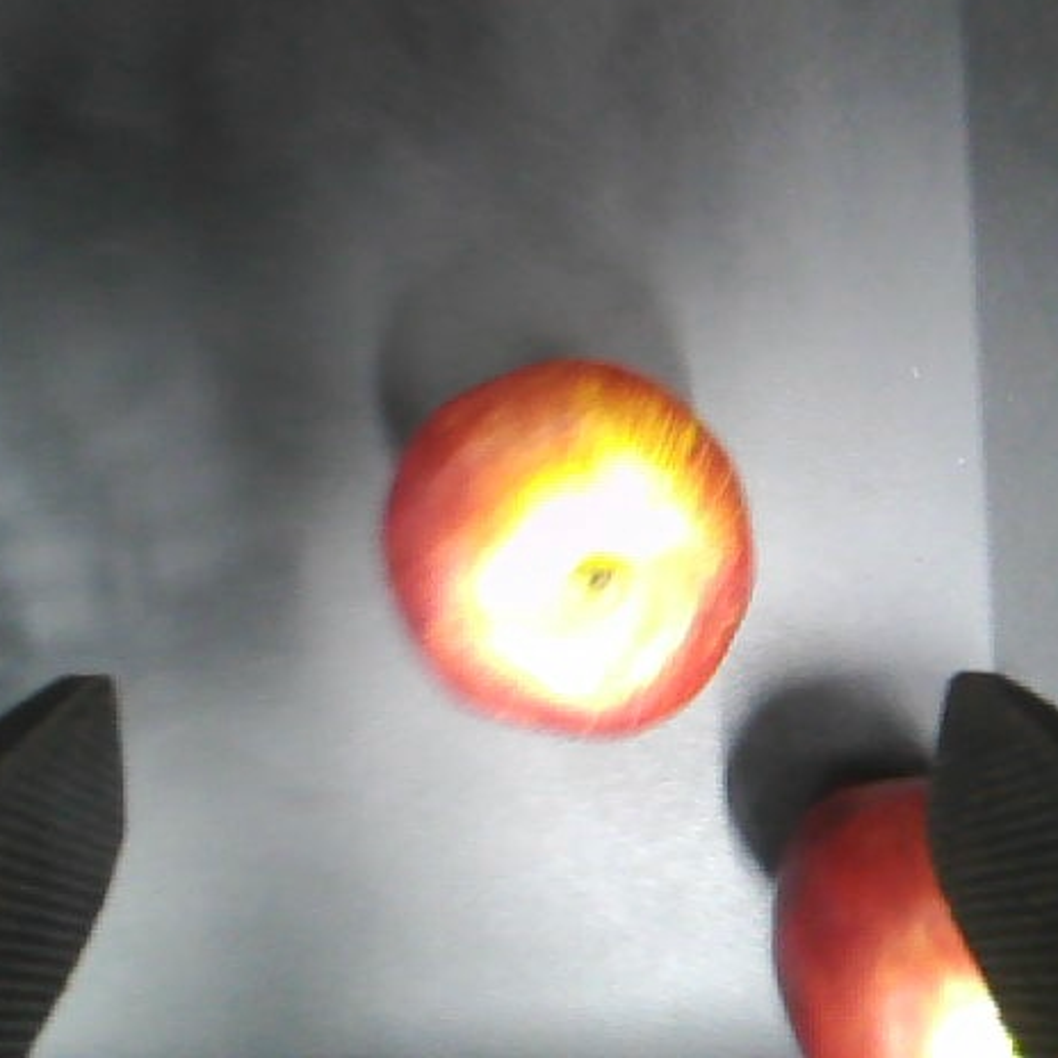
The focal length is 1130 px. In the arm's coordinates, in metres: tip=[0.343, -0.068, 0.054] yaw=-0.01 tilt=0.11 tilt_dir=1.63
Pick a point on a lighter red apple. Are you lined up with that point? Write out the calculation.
Lighter red apple: at (568, 550)
Where the gripper would land: (524, 552)
Error right in the image ≈ 0.007 m
Error up in the image ≈ 0.000 m
Image right, in the arm's axes = (cos(yaw), sin(yaw)) = (cos(-0.01), sin(-0.01)) = (1.000, -0.010)
Image up, in the arm's axes = (-sin(yaw), cos(yaw)) = (0.010, 1.000)
Move = error right · image right + error up · image up = 0.007 · (1.000, -0.010) + 0.000 · (0.010, 1.000) = (0.007, 0.000) m
Goal = tip + move = (0.343, -0.068) + (0.007, 0.000) = (0.350, -0.068) m
Distance to move = √(0.007² + 0.000²) = 0.007 m
Lined up (within 0.02 m)? 0.007 < 0.02, so yes
